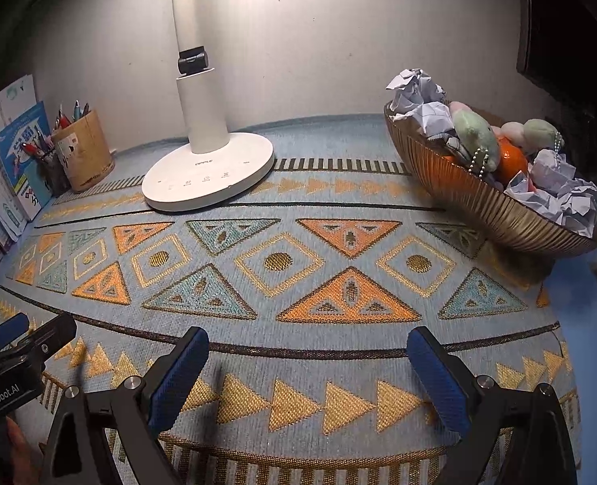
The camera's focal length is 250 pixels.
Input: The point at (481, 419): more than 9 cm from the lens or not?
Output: No
